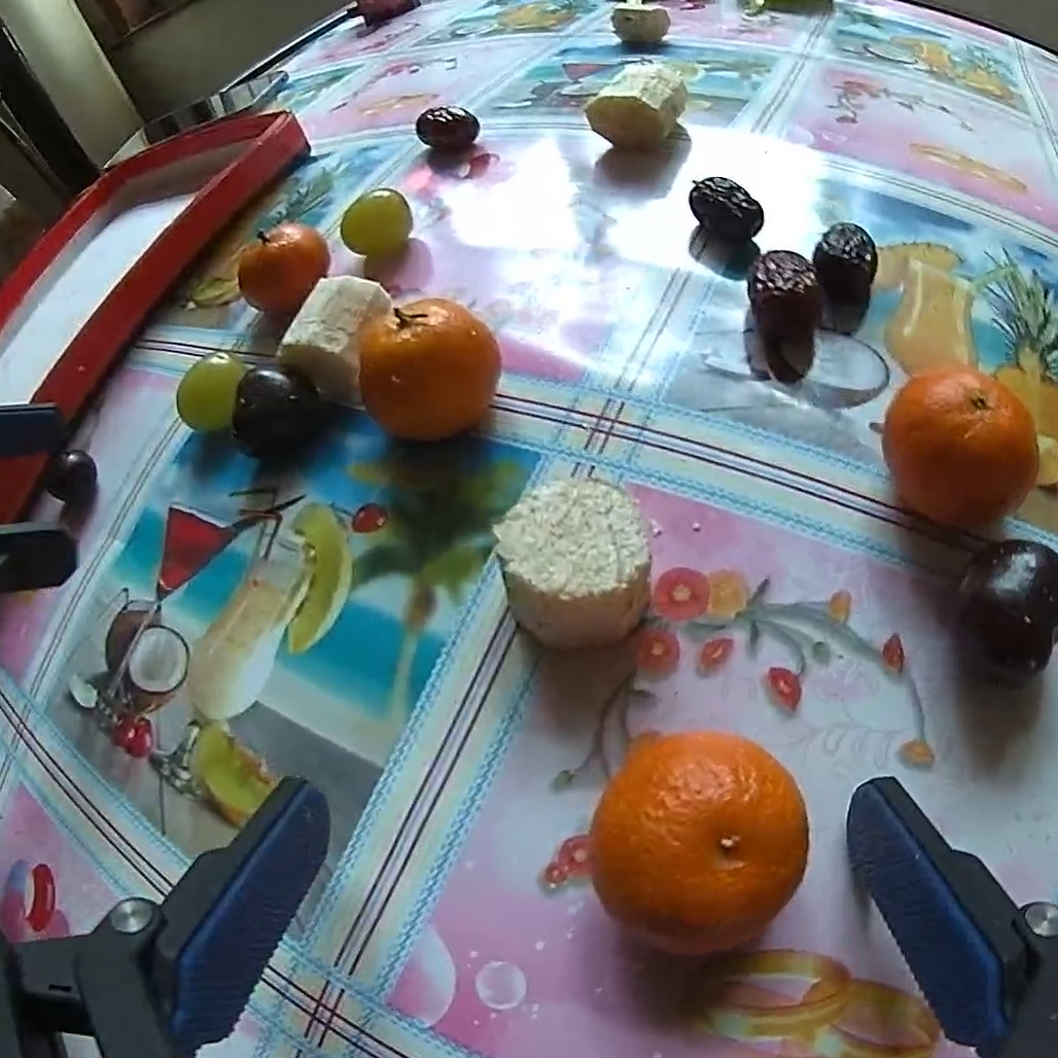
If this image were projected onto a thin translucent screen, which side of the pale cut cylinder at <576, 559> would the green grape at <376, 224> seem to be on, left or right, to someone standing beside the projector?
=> left
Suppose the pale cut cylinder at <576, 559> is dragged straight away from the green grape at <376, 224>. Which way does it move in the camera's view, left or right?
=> right
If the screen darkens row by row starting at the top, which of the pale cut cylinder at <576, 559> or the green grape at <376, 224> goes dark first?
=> the green grape
